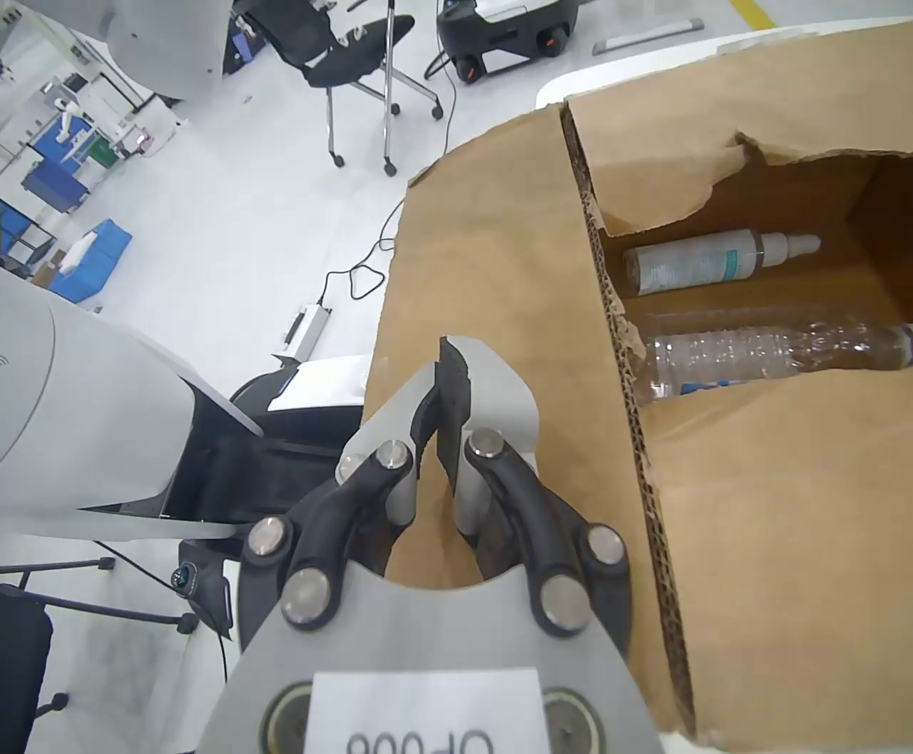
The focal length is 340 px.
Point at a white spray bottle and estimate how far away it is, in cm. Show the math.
Position in the image: (714, 261)
Endpoints: (720, 233), (727, 281)
Size in pixels = √((727 - 720)² + (281 - 233)²) = 49 px
Actual size ≈ 3.7 cm
Depth = focal length × actual size / size in pixels = 340 × 3.7 / 49 = 25.7 cm
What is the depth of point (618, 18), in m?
1.588
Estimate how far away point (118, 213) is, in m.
2.765
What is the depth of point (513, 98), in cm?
159.3
